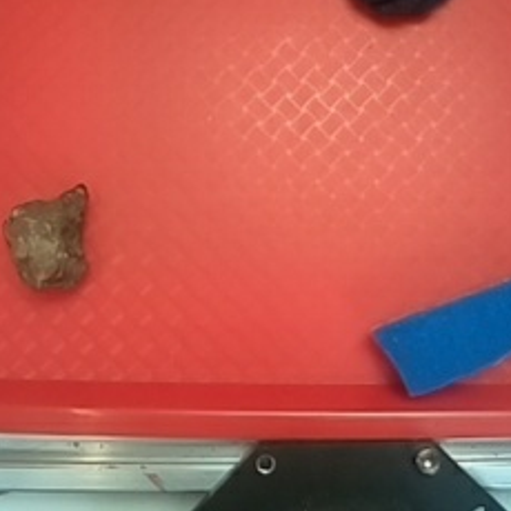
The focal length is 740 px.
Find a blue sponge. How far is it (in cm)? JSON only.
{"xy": [472, 329], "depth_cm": 27.8}
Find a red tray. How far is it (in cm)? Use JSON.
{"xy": [267, 403], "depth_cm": 27.5}
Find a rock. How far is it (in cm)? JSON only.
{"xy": [49, 238], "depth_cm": 25.9}
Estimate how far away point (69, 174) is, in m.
0.294
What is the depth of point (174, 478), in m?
0.283
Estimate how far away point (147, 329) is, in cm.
28.7
